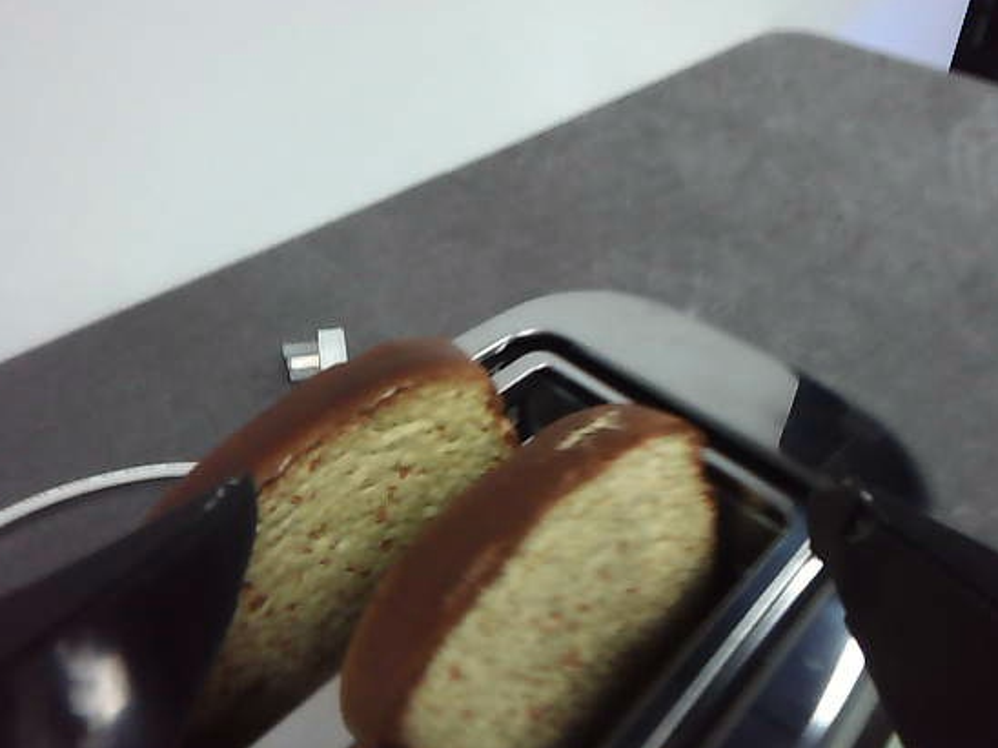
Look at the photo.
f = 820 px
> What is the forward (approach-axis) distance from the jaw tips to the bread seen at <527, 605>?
0.9 in
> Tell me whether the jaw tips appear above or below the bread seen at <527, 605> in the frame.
above
